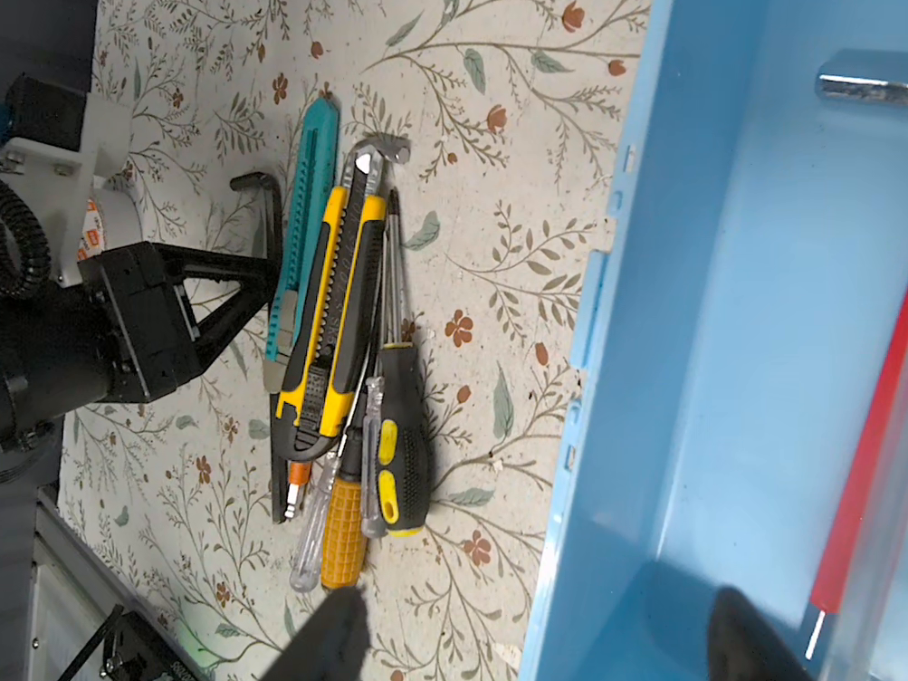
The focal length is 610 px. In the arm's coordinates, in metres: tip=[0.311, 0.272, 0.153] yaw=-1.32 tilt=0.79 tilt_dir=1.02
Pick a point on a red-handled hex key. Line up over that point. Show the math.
Red-handled hex key: at (883, 405)
Where the gripper would land: (763, 456)
Error right in the picture ~ 0.037 m
Error up in the picture ~ 0.019 m
Picture right, in the arm's axes = (cos(yaw), sin(yaw)) = (cos(-1.32), sin(-1.32)) = (0.248, -0.969)
Picture up, in the arm's axes = (-sin(yaw), cos(yaw)) = (0.969, 0.248)
Move = error right * picture right + error up * picture up = 0.037 * (0.248, -0.969) + 0.019 * (0.969, 0.248) = (0.028, -0.031) m
Goal = tip + move = (0.311, 0.272) + (0.028, -0.031) = (0.339, 0.241) m
Distance to move = sqrt(0.028**2 + (-0.031)**2) = 0.042 m
Lined up before moving (within 0.02 m)? 0.042 >= 0.02, so no
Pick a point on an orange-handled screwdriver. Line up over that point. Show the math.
Orange-handled screwdriver: at (342, 527)
Where the gripper would land: (763, 456)
Error right in the picture ~ -0.205 m
Error up in the picture ~ -0.053 m
Picture right, in the arm's axes = (cos(yaw), sin(yaw)) = (cos(-1.32), sin(-1.32)) = (0.248, -0.969)
Picture up, in the arm's axes = (-sin(yaw), cos(yaw)) = (0.969, 0.248)
Move = error right * picture right + error up * picture up = -0.205 * (0.248, -0.969) + (-0.053) * (0.969, 0.248) = (-0.102, 0.186) m
Goal = tip + move = (0.311, 0.272) + (-0.102, 0.186) = (0.209, 0.458) m
Distance to move = sqrt((-0.102)**2 + 0.186**2) = 0.212 m
Lined up before moving (within 0.02 m)? 0.212 >= 0.02, so no
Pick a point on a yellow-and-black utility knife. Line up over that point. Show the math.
Yellow-and-black utility knife: at (333, 310)
Where the gripper would land: (763, 456)
Error right in the picture ~ -0.214 m
Error up in the picture ~ 0.051 m
Picture right, in the arm's axes = (cos(yaw), sin(yaw)) = (cos(-1.32), sin(-1.32)) = (0.248, -0.969)
Picture up, in the arm's axes = (-sin(yaw), cos(yaw)) = (0.969, 0.248)
Move = error right * picture right + error up * picture up = -0.214 * (0.248, -0.969) + 0.051 * (0.969, 0.248) = (-0.004, 0.220) m
Goal = tip + move = (0.311, 0.272) + (-0.004, 0.220) = (0.307, 0.492) m
Distance to move = sqrt((-0.004)**2 + 0.220**2) = 0.220 m
Lined up before moving (within 0.02 m)? 0.220 >= 0.02, so no
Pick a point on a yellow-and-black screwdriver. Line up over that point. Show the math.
Yellow-and-black screwdriver: at (403, 441)
Where the gripper would land: (763, 456)
Error right in the picture ~ -0.160 m
Error up in the picture ~ -0.009 m (measured in the arm's xy plane; from this camera angle, the point appears above the landing spot)
Picture right, in the arm's axes = (cos(yaw), sin(yaw)) = (cos(-1.32), sin(-1.32)) = (0.248, -0.969)
Picture up, in the arm's axes = (-sin(yaw), cos(yaw)) = (0.969, 0.248)
Move = error right * picture right + error up * picture up = -0.160 * (0.248, -0.969) + (-0.009) * (0.969, 0.248) = (-0.048, 0.153) m
Goal = tip + move = (0.311, 0.272) + (-0.048, 0.153) = (0.263, 0.425) m
Distance to move = sqrt((-0.048)**2 + 0.153**2) = 0.160 m
Lined up before moving (within 0.02 m)? 0.160 >= 0.02, so no
